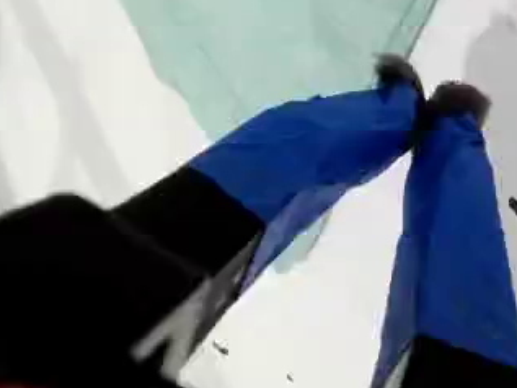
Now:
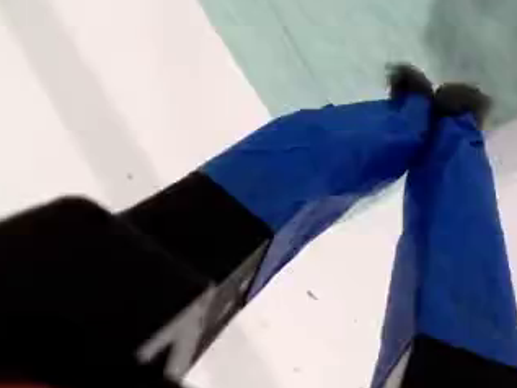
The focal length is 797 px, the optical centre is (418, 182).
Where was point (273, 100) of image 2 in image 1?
hidden
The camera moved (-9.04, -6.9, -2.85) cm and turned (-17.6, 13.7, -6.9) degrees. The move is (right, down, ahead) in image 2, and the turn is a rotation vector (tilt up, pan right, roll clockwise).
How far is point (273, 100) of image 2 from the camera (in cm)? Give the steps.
Same point in image 1: hidden, so can't triangulate
Estimated depth ≈ 31.1 cm
